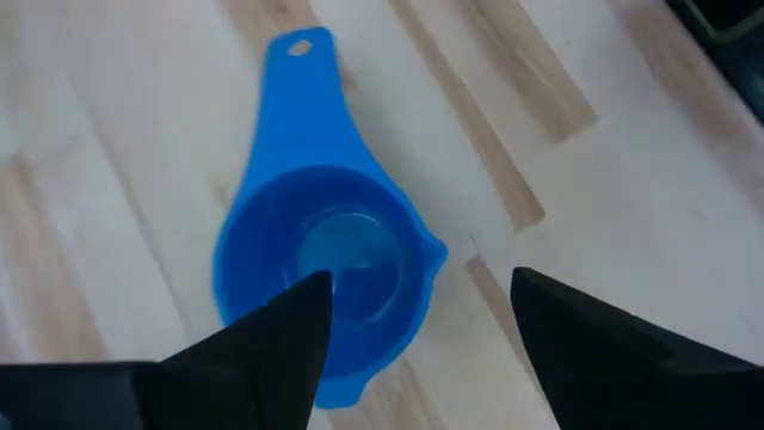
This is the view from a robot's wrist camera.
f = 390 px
Hey, is the blue cup within 4 cm of your fingertips right now?
Answer: No.
